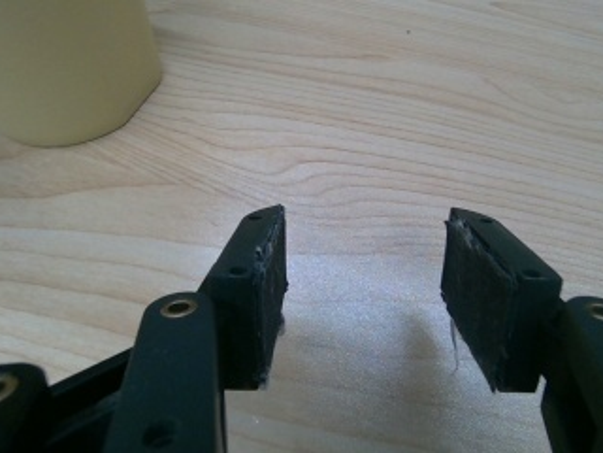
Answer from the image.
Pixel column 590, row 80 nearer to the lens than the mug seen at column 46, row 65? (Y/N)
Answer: N
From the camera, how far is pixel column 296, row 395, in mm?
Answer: 110 millimeters
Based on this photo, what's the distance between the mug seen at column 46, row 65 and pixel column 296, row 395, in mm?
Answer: 126 millimeters
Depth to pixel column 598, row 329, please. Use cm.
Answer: 6.0 centimeters
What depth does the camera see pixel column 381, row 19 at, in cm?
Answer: 19.8 centimeters
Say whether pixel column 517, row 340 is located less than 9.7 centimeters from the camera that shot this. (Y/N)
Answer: Y
